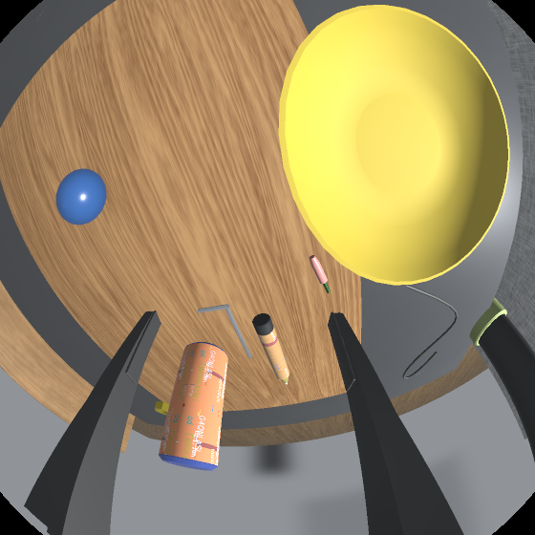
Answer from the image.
required lateral move for the bowl near (x=393, y=143):
right
required lateral move for the hex key near (x=232, y=321):
left
the ball near (x=81, y=196) lateral offset from the fingertips:
111 mm left
gripper lateral delta to the marker near (x=271, y=345):
17 mm right
the nut near (x=161, y=406) left-right relation to gripper:
left
gripper lateral delta to the can near (x=196, y=409):
50 mm left
end effector tip to the plug near (x=319, y=272) distance:
97 mm
